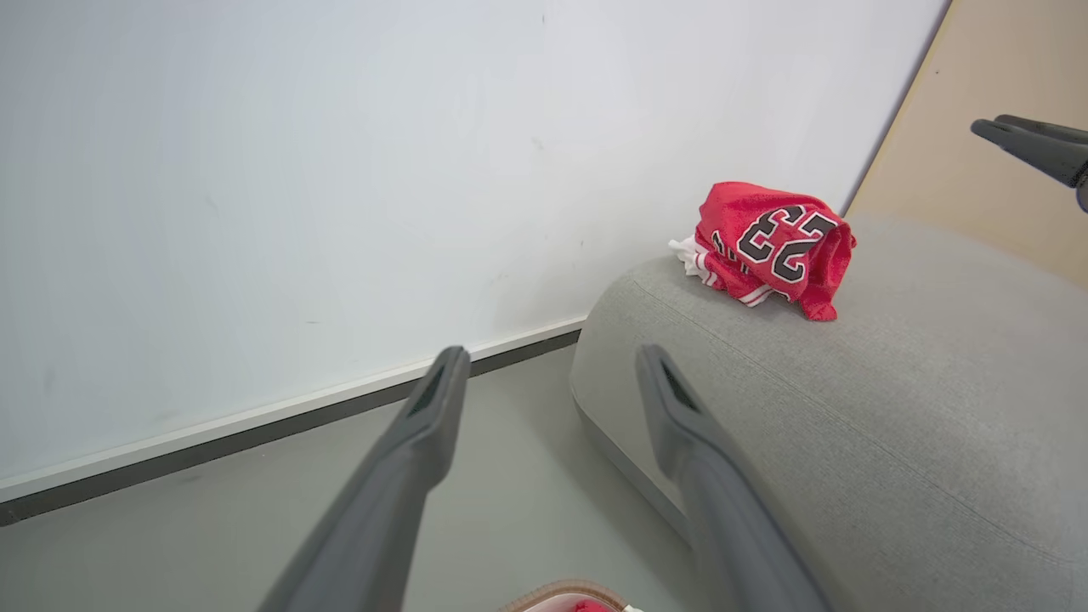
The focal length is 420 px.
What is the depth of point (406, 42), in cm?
46.1
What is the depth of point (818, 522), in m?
0.38
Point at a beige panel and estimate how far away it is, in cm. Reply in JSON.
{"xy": [978, 85], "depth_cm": 101.6}
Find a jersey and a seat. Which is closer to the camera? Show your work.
Jersey: pixel (773, 242), depth ~ 44.1 cm
Seat: pixel (892, 408), depth ~ 37.3 cm
Compare the depths: 37.3 < 44.1
Closer to the camera: seat
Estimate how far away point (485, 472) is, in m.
0.65
